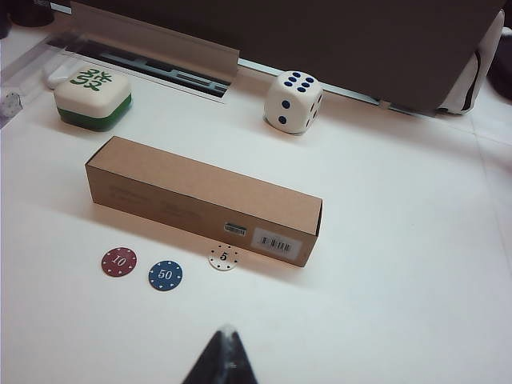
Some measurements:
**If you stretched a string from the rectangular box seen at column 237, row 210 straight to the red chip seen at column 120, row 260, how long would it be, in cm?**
The distance is about 15.1 centimeters.

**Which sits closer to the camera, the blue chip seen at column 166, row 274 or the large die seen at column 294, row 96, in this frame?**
The blue chip is the nearer one.

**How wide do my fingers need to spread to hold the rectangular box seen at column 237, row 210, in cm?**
9.0 centimeters or so.

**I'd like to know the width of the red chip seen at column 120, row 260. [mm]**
Probably around 39 millimeters.

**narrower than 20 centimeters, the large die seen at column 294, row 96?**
Yep

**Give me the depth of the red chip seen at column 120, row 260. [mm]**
It's roughly 435 millimeters from the lens.

